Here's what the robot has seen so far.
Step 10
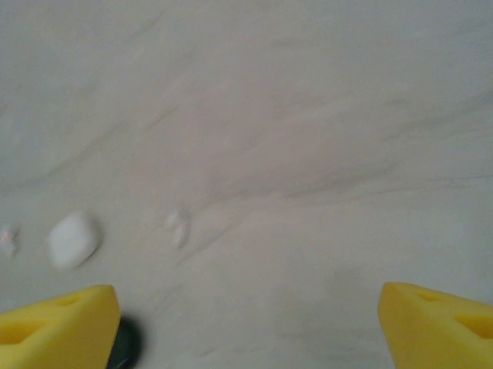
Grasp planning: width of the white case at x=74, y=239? approximately 5.6 cm
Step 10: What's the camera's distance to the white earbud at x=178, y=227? approximately 27.0 cm
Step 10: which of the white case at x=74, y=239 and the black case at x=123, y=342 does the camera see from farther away the white case
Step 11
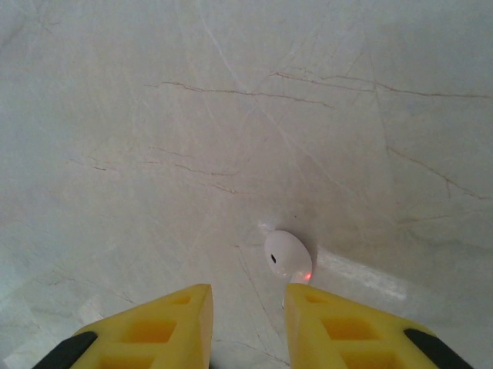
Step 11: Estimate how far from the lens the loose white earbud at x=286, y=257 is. approximately 10.9 cm
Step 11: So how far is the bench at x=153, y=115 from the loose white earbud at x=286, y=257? approximately 7.6 cm
